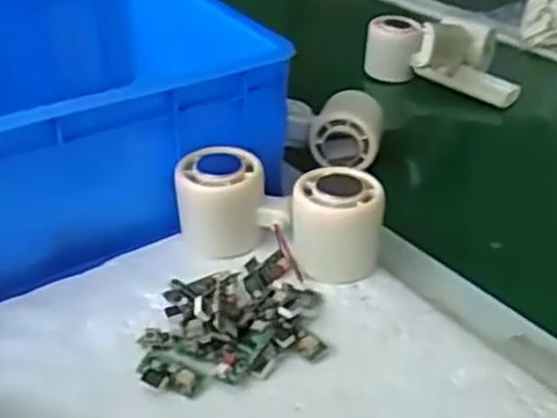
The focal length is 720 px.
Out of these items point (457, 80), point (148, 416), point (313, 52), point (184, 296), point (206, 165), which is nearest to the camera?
point (148, 416)

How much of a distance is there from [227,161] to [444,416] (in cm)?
21.1

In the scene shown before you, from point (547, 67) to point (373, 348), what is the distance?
0.56 m

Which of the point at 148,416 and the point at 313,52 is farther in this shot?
the point at 313,52

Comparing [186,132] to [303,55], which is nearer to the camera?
[186,132]

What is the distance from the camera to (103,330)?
0.42 meters

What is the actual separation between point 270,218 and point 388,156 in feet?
0.96

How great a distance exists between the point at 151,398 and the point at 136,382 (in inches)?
0.50

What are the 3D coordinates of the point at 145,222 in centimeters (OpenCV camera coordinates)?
(-9.2, 0.9, 50.5)

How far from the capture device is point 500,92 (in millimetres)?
698

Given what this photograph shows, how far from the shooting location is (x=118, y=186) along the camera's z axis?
0.47 meters

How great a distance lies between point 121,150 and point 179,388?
0.16 meters

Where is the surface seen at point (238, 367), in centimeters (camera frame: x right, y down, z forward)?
(-2.1, 8.4, 38.1)

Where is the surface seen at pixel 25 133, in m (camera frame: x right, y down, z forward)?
(-0.138, -0.041, 0.404)

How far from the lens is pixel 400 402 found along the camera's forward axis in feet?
1.20

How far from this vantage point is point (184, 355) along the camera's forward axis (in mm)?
390

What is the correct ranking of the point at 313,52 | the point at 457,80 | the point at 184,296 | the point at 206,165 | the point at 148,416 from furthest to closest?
the point at 313,52 > the point at 457,80 > the point at 206,165 > the point at 184,296 > the point at 148,416

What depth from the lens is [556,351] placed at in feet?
1.33

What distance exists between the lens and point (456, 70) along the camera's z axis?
0.72 metres

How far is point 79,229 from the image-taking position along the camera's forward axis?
1.562ft

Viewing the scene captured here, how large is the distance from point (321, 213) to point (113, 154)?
134 mm

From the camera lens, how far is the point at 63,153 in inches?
16.88

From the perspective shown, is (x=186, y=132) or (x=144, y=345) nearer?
(x=144, y=345)
